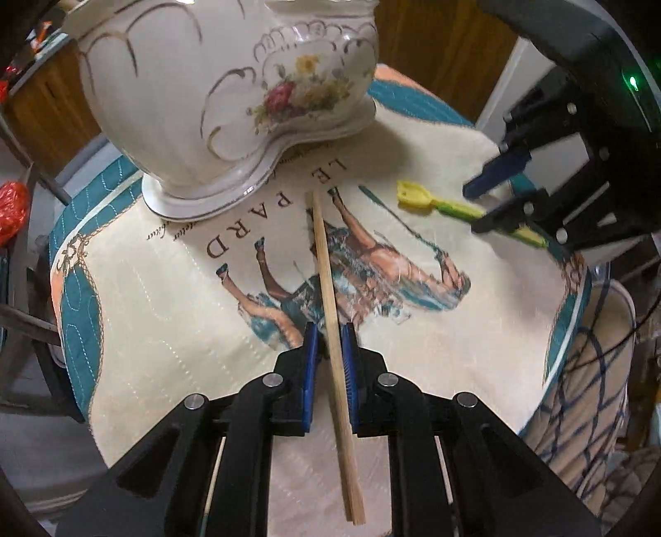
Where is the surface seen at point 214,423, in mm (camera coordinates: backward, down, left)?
(-65, 49, 36)

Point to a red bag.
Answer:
(13,206)

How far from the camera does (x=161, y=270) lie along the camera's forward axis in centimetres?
13.5

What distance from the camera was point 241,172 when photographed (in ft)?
0.431

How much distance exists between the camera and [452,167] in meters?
0.178

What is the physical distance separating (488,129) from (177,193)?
15.88 inches

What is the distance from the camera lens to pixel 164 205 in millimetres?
128

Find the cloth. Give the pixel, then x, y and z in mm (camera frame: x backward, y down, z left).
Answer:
[165,330], at (-122, 34, 93)

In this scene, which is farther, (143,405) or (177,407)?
(143,405)

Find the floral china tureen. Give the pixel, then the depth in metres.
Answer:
(206, 103), 0.074 metres

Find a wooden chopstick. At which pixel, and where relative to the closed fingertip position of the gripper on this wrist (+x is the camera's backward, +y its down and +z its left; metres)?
(326,264), offset (-0.006, -0.038, 0.000)

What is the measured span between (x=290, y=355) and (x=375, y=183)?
0.415 feet

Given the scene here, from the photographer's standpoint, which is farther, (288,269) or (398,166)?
(398,166)

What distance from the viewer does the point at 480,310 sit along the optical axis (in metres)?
0.135

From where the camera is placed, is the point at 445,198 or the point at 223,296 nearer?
the point at 223,296

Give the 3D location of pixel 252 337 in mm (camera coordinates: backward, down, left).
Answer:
(-125, 34, 39)

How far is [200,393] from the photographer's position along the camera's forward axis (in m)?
0.111

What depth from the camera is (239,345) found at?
0.123m

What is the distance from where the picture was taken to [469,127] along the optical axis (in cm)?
20.4

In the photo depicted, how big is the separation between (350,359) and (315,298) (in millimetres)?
48

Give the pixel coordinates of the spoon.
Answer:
(413,196)

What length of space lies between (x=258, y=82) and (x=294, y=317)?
116 millimetres
